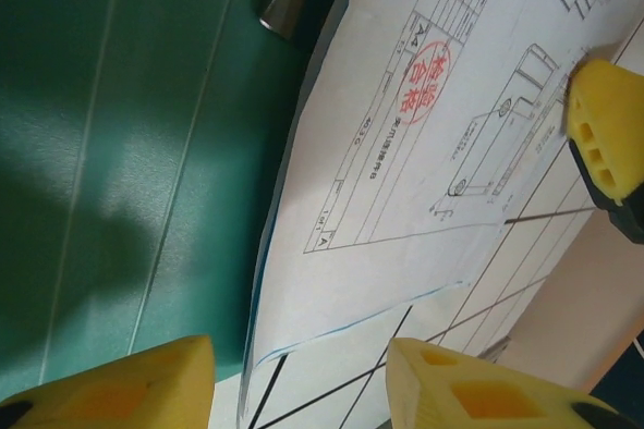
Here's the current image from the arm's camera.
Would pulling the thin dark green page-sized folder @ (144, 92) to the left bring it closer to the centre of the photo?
No
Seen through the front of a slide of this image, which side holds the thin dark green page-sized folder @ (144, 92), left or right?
Left
